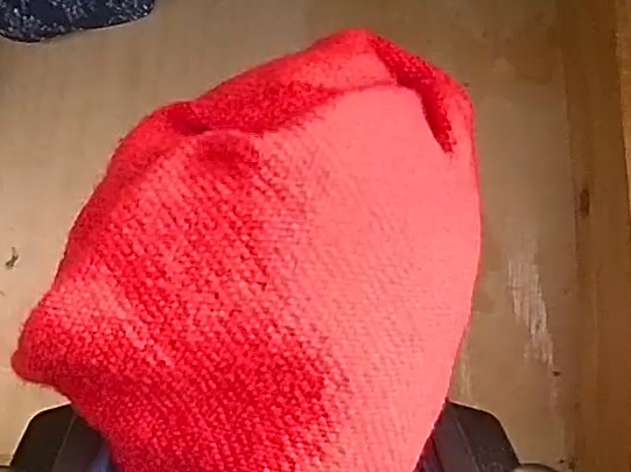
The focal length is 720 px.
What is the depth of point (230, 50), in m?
0.278
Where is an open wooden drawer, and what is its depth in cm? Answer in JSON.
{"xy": [603, 134], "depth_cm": 19.4}
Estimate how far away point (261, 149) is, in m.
0.083
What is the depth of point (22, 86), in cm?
29.3
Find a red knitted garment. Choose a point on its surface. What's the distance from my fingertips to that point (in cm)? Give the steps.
Where the fingertips would meet: at (269, 363), depth ~ 12.9 cm
Red knitted garment: at (266, 308), depth ~ 7.8 cm
Forward = object depth - fingertip depth = 7.8 - 12.9 = -5.1 cm
Right of the fingertips ~ -0.1 cm
Down from the fingertips ~ -2.1 cm
Total distance = sqrt(forward**2 + right**2 + down**2) = sqrt((-5.1)**2 + (-0.1)**2 + (-2.1)**2) = 5.5 cm
